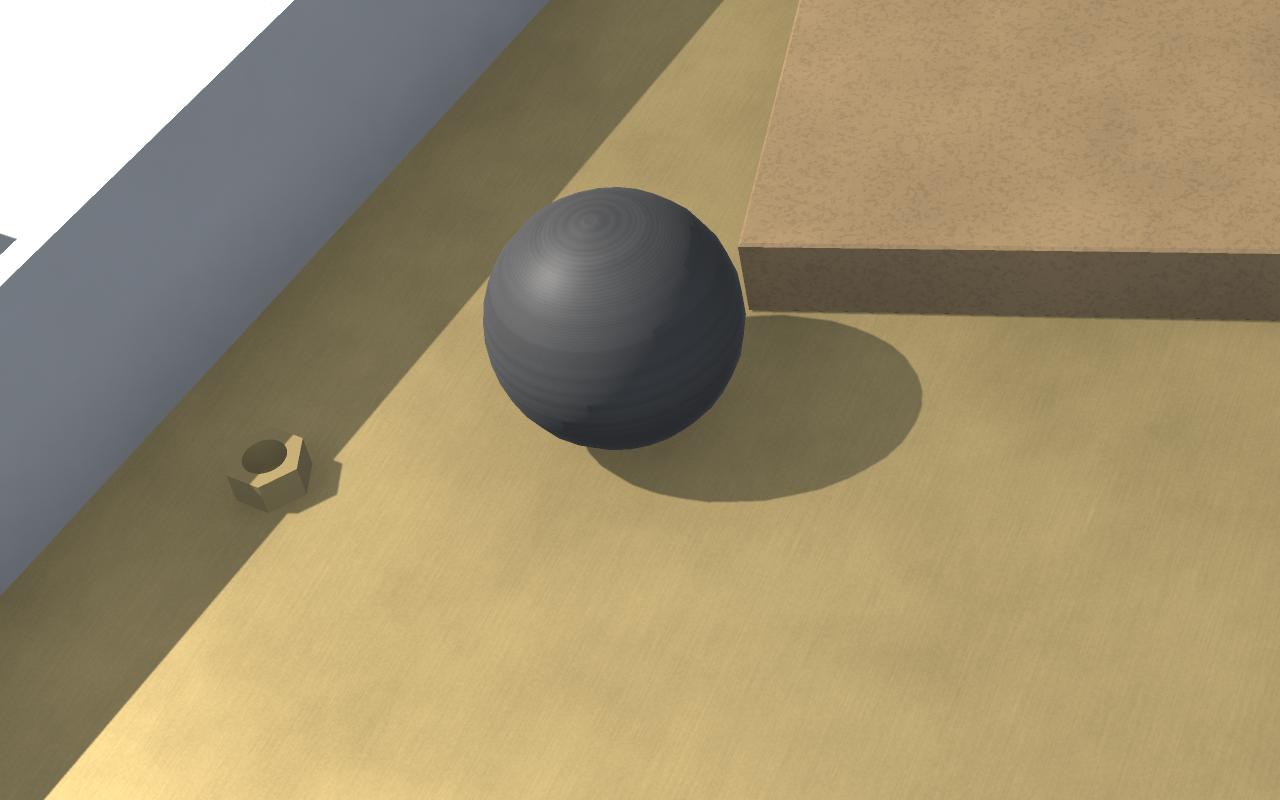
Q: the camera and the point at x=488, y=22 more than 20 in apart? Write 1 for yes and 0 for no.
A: 1
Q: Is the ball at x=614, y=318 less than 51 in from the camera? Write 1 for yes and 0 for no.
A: 1
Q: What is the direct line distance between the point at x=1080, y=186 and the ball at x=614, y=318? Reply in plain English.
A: roughly 5.4 in
